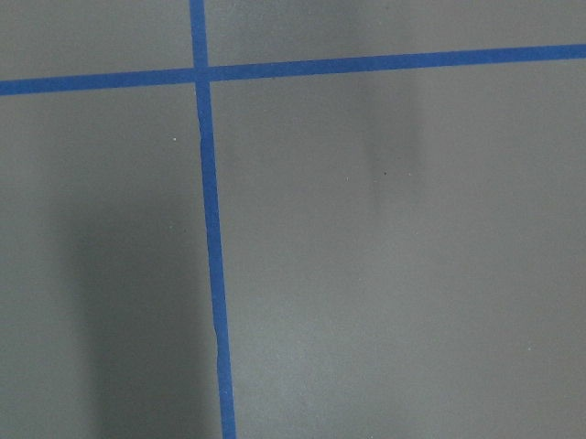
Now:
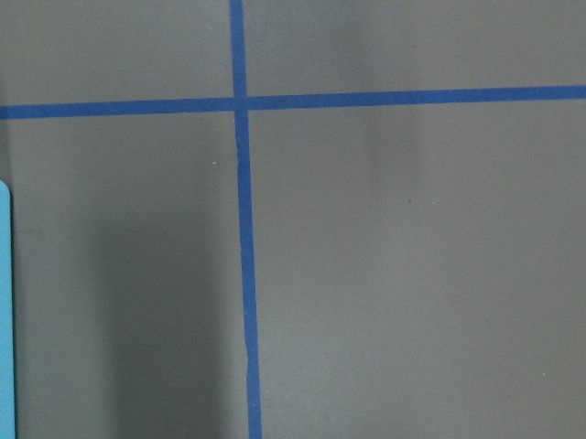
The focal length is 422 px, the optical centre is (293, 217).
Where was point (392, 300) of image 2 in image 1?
[367, 280]
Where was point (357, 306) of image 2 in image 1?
[331, 287]
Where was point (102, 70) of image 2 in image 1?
[50, 41]
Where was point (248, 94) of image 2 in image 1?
[210, 64]
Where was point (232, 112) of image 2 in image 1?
[192, 84]
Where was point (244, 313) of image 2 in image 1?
[213, 297]
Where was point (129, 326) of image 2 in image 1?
[92, 313]
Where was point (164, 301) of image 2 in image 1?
[127, 287]
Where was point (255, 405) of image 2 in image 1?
[227, 392]
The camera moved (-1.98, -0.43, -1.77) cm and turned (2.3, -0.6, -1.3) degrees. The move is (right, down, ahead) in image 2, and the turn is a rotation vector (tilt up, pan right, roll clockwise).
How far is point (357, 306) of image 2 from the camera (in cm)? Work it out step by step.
Match in image 1: (331, 287)
Lens distortion: small
With the camera's turn undone = (331, 287) rotated by (-2.3, 0.6, 1.3) degrees = (334, 306)
Disparity in x = 334 - 357 = -23 px
Pixels from centre = 334 - 293 = 41 px
Depth = (focal length * move right - pixels from centre * move ahead) / disparity = (422 * (-1.98) - 41 * (-1.77)) / (-23) = (-835.56 - (-72.57)) / (-23) = -762.99 / (-23) = 33.2 cm
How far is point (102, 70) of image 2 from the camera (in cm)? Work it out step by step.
Match in image 1: (50, 41)
Lens distortion: small
With the camera's turn undone = (50, 41) rotated by (-2.3, 0.6, 1.3) degrees = (63, 56)
Disparity in x = 63 - 102 = -39 px
Pixels from centre = 63 - 293 = -230 px
Depth = (focal length * move right - pixels from centre * move ahead) / disparity = (422 * (-1.98) - (-230) * (-1.77)) / (-39) = (-835.56 - 407.1) / (-39) = -1242.66 / (-39) = 31.9 cm
